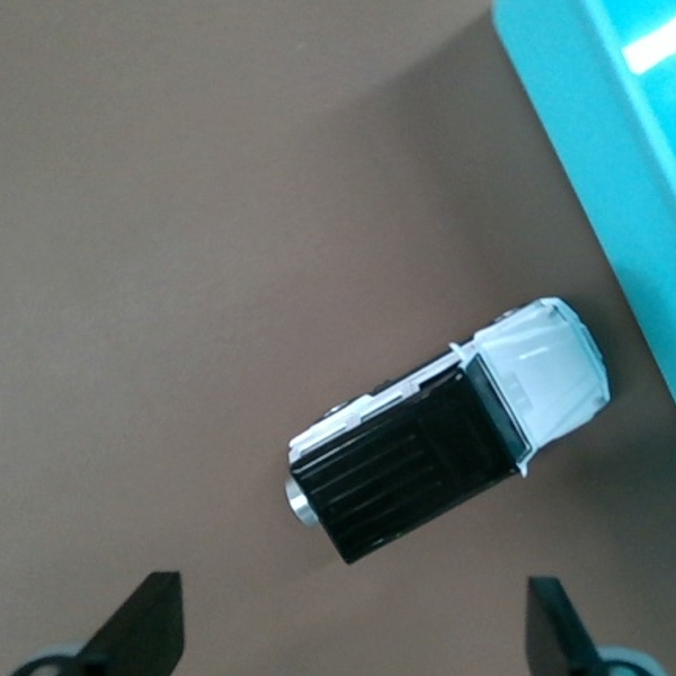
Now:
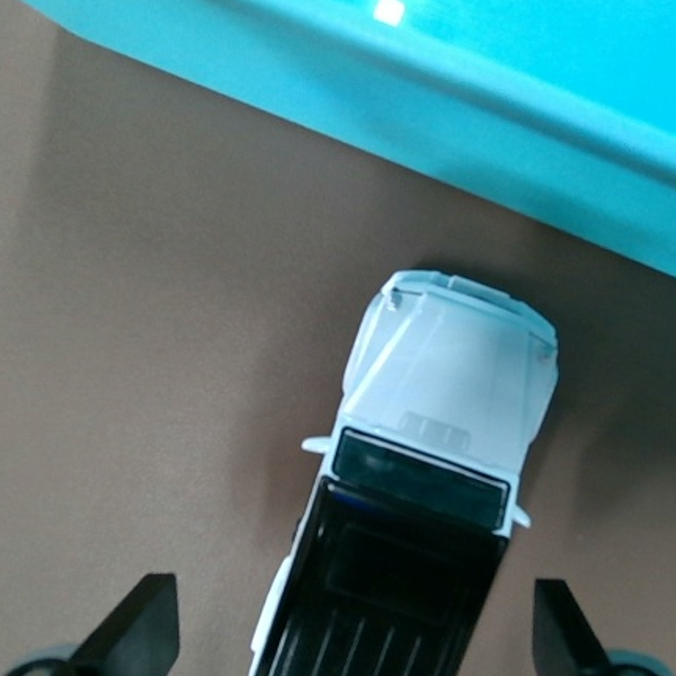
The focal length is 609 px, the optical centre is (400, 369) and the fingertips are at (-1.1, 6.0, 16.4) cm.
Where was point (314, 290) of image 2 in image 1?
[498, 268]
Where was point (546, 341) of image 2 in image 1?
[604, 396]
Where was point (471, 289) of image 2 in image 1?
[588, 338]
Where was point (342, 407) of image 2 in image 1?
[481, 342]
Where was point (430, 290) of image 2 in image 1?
[572, 323]
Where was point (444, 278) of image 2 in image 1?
[579, 322]
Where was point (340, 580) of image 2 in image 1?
[427, 423]
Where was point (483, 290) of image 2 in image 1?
[593, 345]
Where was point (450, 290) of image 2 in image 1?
[580, 331]
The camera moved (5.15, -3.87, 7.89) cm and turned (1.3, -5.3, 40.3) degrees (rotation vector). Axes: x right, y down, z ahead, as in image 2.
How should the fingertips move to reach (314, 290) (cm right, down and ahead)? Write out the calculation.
In image 1: (498, 268)
Lens distortion: small
Corrected for the turn = (498, 268) rotated by (-1.3, 5.3, -40.3) degrees = (466, 221)
Disparity in x = 466 - 314 = 152 px
Pixels from centre = 466 - 400 = 66 px
Depth = (focal length * move right - pixels from centre * move ahead) / disparity = (609 * 5.15 - 66 * 7.89) / 152 = (3136.35 - 520.74) / 152 = 2615.61 / 152 = 17.2 cm
Right of the camera = (x - centre x) * depth / focal length = (314 - 400) * 17.2 / 609 = -2.4 cm
Down from the camera = (y - centre y) * depth / focal length = (290 - 369) * 17.2 / 609 = -2.2 cm
From the fingertips = (right, down, depth) - fingertips = (-2.4, -2.2, 17.2) - (-1.1, 6.0, 16.4) = (-1.3, -8.2, 0.8) cm
Between the fingers? no
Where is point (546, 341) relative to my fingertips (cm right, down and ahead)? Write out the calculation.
In image 1: (604, 396)
Lens distortion: small
Corrected for the turn = (604, 396) rotated by (-1.3, 5.3, -40.3) degrees = (636, 247)
Disparity in y = 247 - 341 = -94 px
Pixels from centre = 247 - 369 = -122 px
Depth = (focal length * move down - pixels from centre * move ahead) / disparity = (609 * (-3.87) - (-122) * 7.89) / (-94) = (-2356.83 - (-962.58)) / (-94) = -1394.25 / (-94) = 14.8 cm
Right of the camera = (x - centre x) * depth / focal length = (546 - 400) * 14.8 / 609 = 3.5 cm
Down from the camera = (y - centre y) * depth / focal length = (341 - 369) * 14.8 / 609 = -0.7 cm
From the fingertips = (right, down, depth) - fingertips = (3.5, -0.7, 14.8) - (-1.1, 6.0, 16.4) = (4.6, -6.7, -1.6) cm
Between the fingers? no
